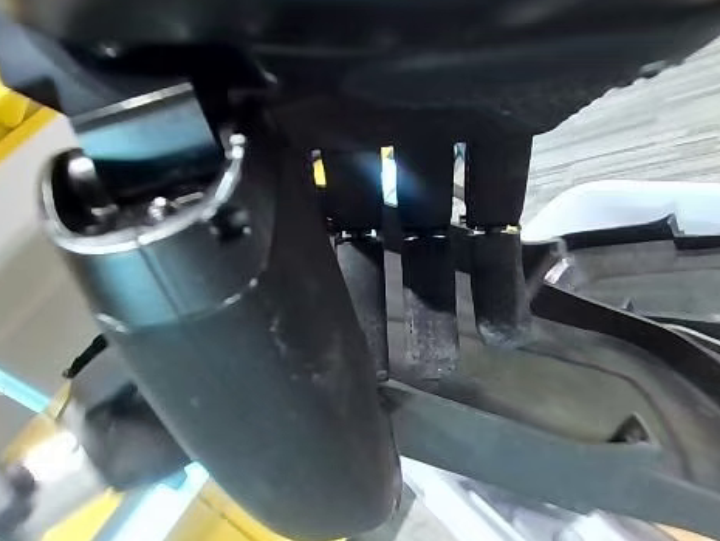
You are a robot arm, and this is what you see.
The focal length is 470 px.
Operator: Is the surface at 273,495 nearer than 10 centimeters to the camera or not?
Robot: Yep
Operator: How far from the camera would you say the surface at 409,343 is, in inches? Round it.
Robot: Roughly 5 inches
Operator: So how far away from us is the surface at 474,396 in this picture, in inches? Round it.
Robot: Roughly 5 inches
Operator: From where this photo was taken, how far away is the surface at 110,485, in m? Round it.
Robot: Roughly 0.27 meters
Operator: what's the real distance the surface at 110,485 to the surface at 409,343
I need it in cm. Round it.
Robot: Roughly 24 centimeters
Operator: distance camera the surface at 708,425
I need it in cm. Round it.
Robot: Roughly 14 centimeters
